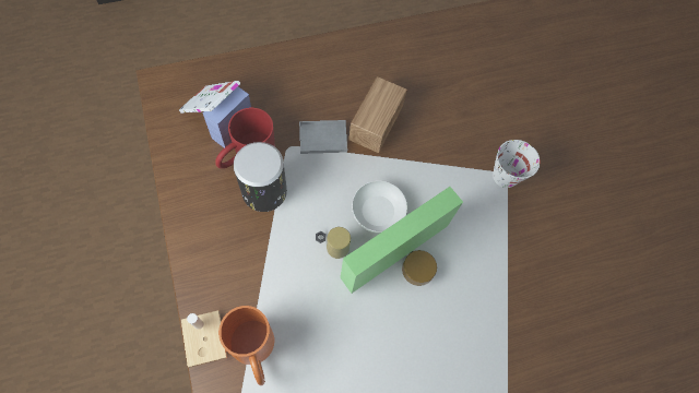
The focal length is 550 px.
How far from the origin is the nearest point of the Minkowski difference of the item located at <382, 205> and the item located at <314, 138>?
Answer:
Approx. 0.077 m
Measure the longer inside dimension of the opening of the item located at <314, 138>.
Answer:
Approx. 0.077 m
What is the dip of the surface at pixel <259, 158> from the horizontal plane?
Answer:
Approx. 0 degrees
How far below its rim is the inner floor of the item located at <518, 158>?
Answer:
Approx. 0.065 m
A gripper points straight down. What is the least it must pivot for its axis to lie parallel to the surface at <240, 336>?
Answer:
Approx. 89 degrees
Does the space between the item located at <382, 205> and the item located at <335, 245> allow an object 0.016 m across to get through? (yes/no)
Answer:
Yes
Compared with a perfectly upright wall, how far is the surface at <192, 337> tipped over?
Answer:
Approx. 90 degrees
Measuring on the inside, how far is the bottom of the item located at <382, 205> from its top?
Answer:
Approx. 0.021 m
